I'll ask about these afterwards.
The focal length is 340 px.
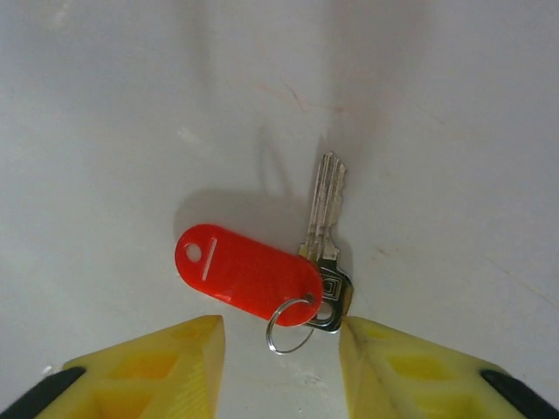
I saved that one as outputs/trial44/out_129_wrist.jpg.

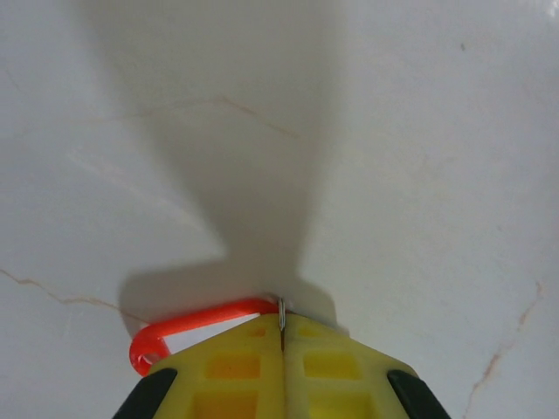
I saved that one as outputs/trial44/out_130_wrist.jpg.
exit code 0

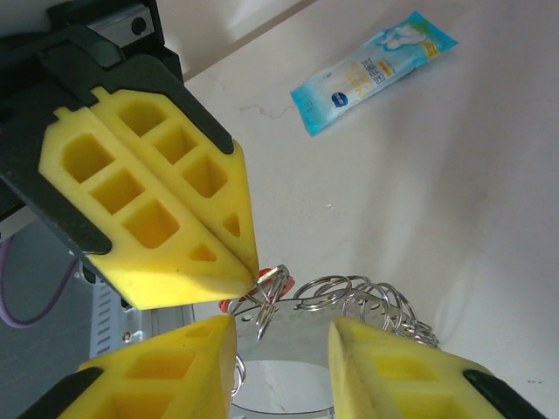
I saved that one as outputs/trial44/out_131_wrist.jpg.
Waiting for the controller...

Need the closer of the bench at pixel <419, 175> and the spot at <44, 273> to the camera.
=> The bench at pixel <419, 175> is nearer.
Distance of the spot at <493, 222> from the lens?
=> I'd say 26.3 centimeters.
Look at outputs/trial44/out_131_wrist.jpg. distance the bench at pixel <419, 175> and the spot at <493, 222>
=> I'd say 7.3 centimeters.
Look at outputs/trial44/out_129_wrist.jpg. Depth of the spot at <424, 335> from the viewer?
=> Its depth is about 10.1 centimeters.
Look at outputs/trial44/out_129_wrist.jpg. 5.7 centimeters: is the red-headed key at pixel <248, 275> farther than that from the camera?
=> yes
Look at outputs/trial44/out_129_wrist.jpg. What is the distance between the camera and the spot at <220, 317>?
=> Roughly 8.9 centimeters.
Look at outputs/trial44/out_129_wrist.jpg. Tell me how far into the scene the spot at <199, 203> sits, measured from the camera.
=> Looks like 11.0 centimeters.
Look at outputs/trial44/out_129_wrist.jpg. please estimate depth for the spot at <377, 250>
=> 10.1 centimeters from the camera.
